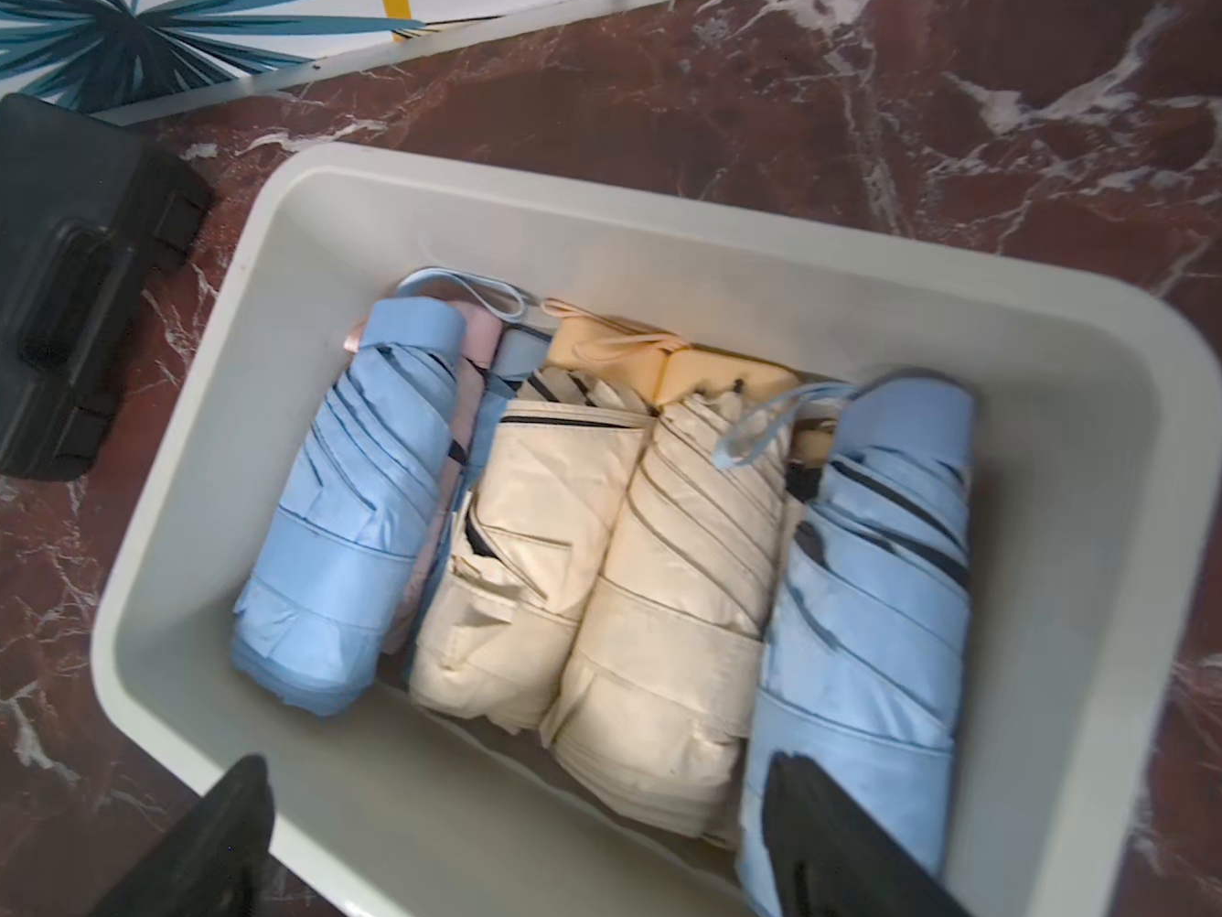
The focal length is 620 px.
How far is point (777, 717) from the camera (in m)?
0.188
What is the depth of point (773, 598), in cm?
22.5
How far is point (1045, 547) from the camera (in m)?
0.167
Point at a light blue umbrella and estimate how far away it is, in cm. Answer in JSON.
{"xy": [361, 501], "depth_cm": 24.0}
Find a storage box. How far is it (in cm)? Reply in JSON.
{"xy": [501, 883], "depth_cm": 19.9}
